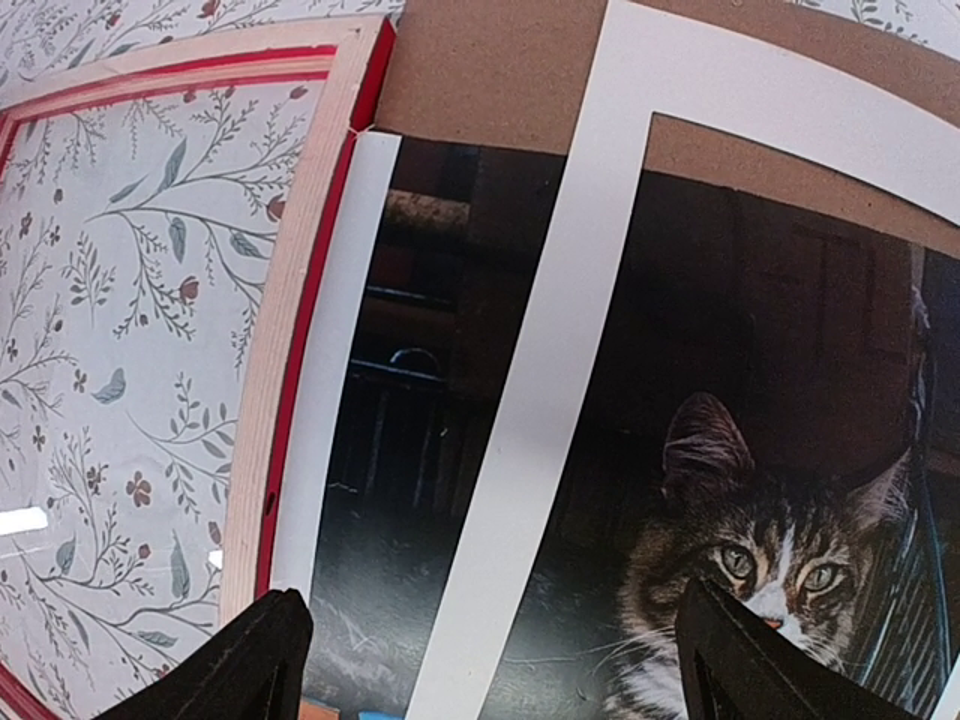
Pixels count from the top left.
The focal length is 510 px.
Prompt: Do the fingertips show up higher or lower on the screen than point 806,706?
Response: Higher

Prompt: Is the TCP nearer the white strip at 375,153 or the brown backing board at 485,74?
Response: The white strip

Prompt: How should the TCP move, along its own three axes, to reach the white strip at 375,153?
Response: Left 3.9 cm / up 8.0 cm / forward 12.5 cm

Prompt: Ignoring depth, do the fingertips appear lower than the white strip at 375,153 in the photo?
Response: Yes

